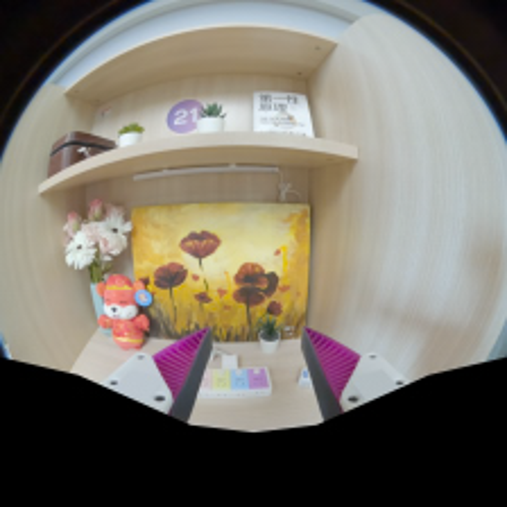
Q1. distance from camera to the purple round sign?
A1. Depth: 17.3 inches.

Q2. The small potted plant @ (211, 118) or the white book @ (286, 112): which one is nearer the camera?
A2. the small potted plant

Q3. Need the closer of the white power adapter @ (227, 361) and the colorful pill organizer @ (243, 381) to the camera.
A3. The colorful pill organizer, it seems.

